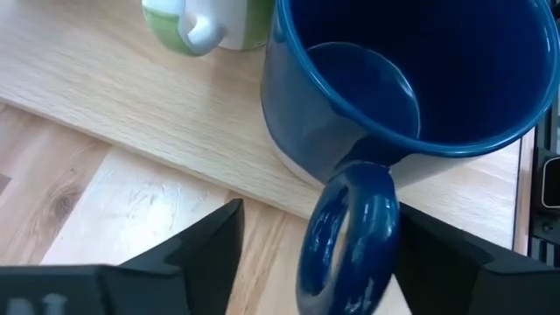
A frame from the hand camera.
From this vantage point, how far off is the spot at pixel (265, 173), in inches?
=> The spot at pixel (265, 173) sits about 6.4 inches away.
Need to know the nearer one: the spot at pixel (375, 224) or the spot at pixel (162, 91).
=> That's the spot at pixel (375, 224).
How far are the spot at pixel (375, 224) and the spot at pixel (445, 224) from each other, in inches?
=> Close to 1.1 inches.
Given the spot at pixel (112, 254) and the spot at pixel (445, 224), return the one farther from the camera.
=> The farther one is the spot at pixel (112, 254).
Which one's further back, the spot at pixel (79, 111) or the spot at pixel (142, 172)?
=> I'd go with the spot at pixel (142, 172).
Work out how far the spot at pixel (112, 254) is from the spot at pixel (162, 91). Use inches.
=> 4.2 inches or so.
